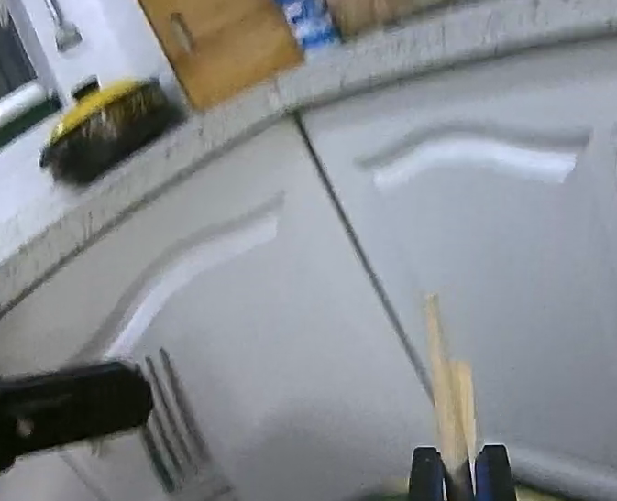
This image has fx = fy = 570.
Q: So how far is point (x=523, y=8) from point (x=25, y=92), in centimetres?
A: Looks like 99.8 centimetres.
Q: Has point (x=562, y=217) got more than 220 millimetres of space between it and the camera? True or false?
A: True
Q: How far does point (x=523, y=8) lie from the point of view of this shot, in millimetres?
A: It's roughly 386 millimetres from the lens.
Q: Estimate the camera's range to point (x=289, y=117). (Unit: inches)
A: Around 28.1 inches.
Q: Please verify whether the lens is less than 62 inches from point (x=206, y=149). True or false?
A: True
